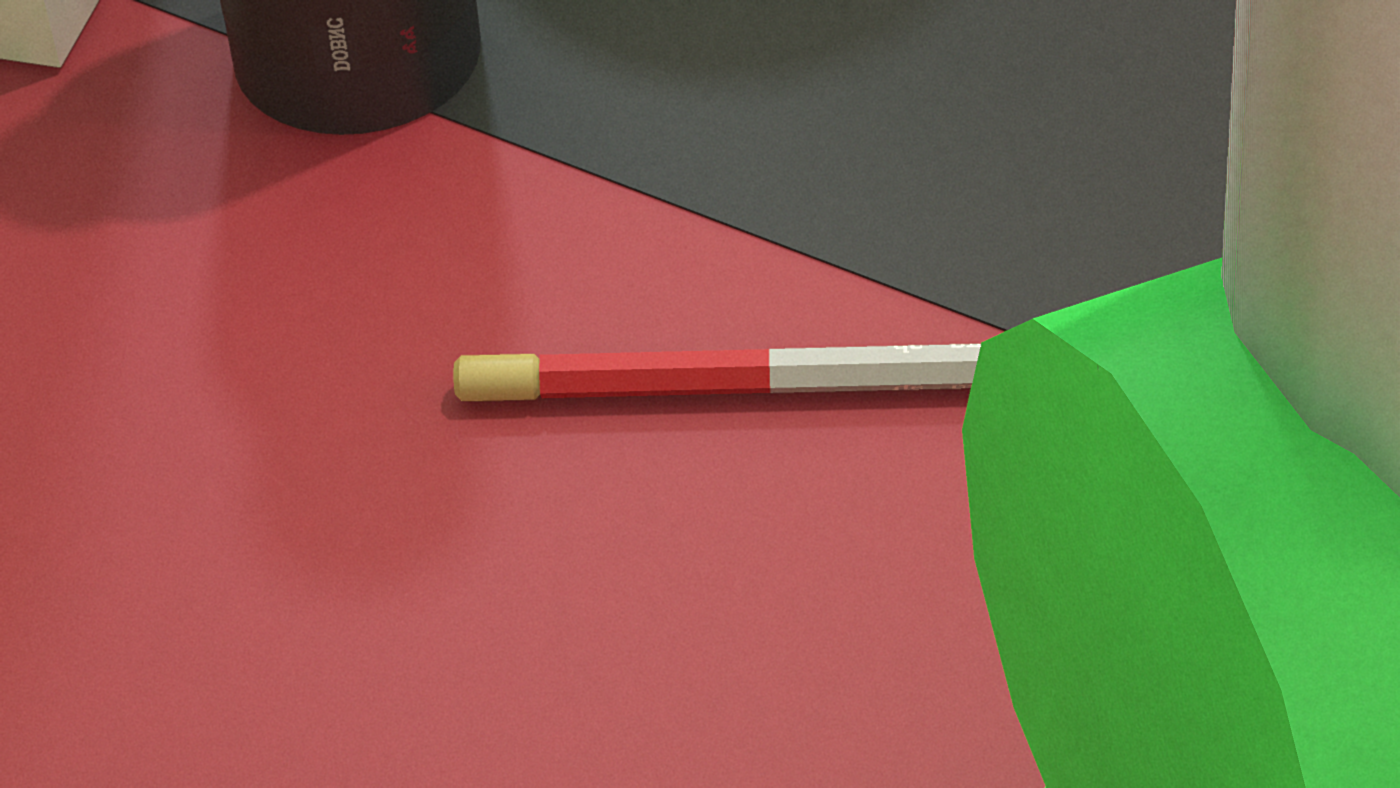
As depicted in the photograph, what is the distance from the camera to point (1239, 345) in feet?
1.010

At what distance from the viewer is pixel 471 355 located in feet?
1.690

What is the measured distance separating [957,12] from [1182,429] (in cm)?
28.5

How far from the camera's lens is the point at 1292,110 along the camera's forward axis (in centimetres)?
28.2

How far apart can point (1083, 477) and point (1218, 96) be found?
0.249 meters

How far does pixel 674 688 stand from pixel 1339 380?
0.653ft

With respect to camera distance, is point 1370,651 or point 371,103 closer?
point 1370,651

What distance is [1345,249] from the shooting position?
28.3cm

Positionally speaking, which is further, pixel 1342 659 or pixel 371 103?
pixel 371 103

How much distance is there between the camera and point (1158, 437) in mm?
300

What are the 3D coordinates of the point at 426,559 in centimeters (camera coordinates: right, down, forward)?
(-4.2, 2.6, 49.6)

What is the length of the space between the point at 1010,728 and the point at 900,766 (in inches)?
0.69

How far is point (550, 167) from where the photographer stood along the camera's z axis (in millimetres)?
554

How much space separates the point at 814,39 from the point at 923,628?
0.442 feet

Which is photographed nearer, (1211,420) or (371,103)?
(1211,420)

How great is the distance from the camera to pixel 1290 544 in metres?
0.294

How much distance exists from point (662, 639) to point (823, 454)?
44 millimetres

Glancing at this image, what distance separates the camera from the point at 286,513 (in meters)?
0.503

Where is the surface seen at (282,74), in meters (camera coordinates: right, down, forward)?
(-0.072, -0.055, 0.553)

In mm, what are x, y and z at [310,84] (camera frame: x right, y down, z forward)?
(-67, -54, 553)

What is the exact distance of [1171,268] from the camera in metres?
0.531
